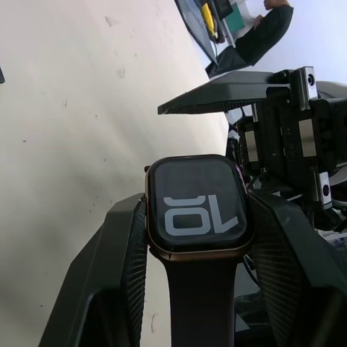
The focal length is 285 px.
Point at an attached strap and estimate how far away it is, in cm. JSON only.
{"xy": [202, 304], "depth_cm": 8.8}
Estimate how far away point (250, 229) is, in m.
0.088
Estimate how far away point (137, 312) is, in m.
0.073
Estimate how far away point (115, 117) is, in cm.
23.2
